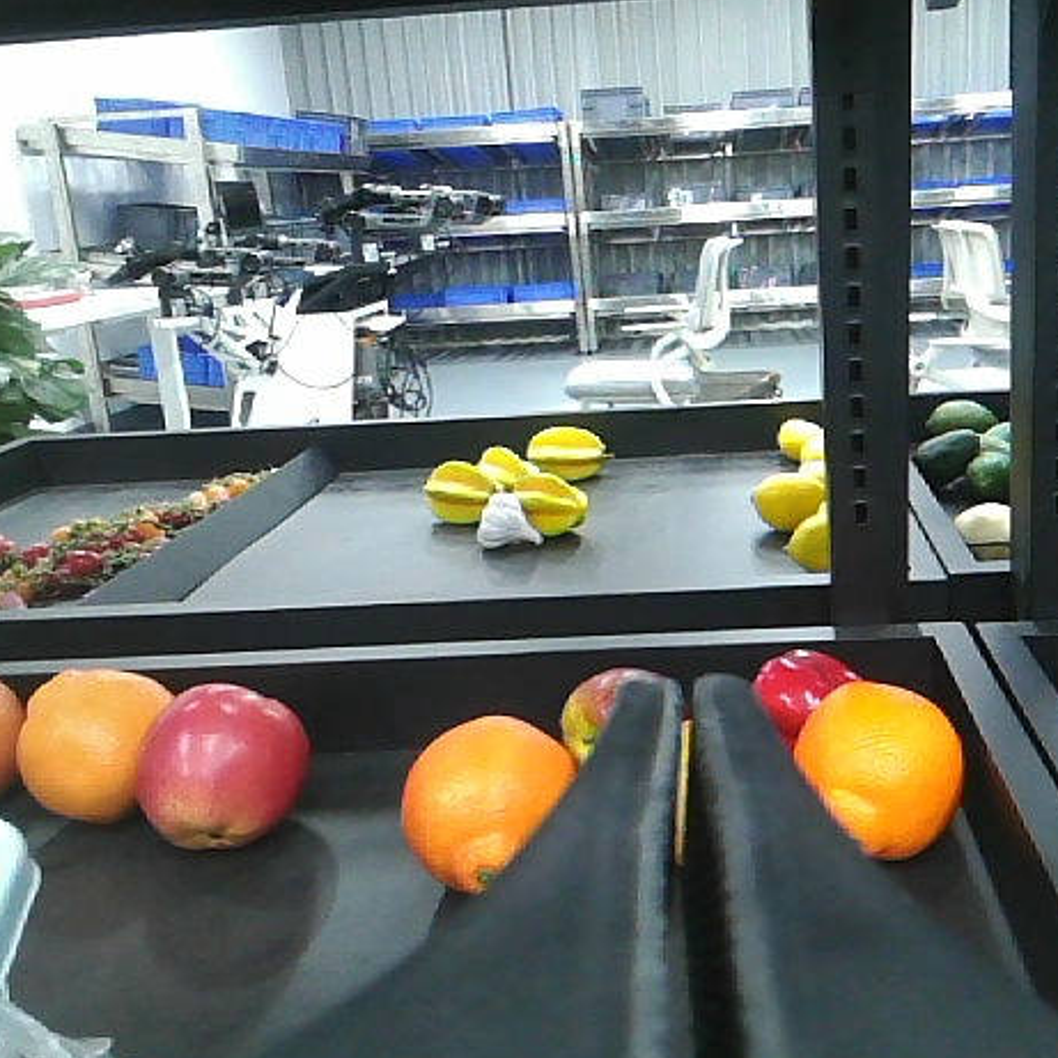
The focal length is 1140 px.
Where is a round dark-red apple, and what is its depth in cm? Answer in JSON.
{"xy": [226, 753], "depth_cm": 64.8}
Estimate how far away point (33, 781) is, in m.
0.691
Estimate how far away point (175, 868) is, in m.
0.666
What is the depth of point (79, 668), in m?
0.784
